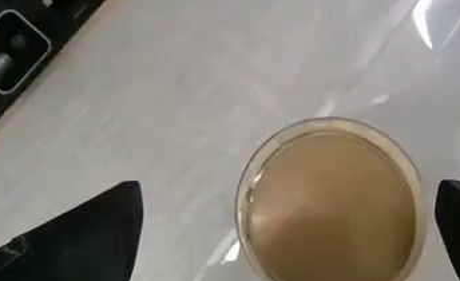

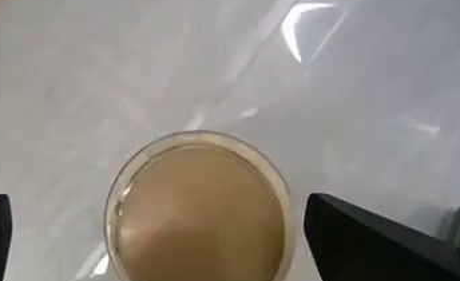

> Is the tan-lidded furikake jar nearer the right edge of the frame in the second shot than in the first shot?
No
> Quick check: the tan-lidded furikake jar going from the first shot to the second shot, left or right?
Left
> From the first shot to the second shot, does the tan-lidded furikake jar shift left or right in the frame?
Left
